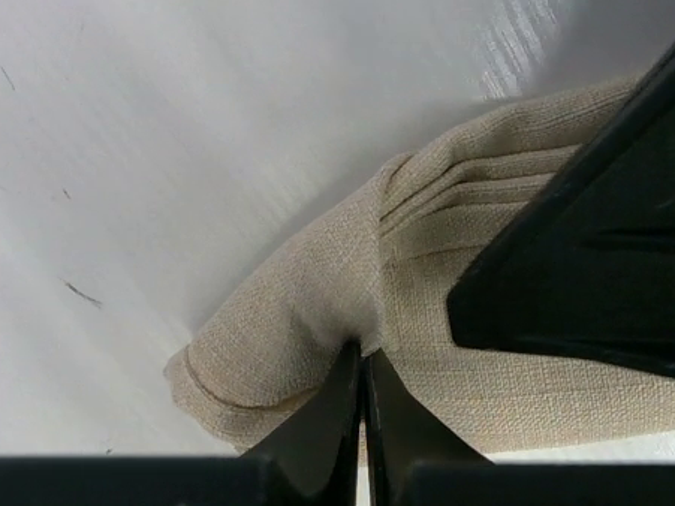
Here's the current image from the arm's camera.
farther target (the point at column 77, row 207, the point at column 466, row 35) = point at column 77, row 207
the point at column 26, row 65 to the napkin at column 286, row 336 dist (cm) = 9
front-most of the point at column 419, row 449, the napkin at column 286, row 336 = point at column 419, row 449
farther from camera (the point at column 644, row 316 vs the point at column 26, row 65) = point at column 26, row 65
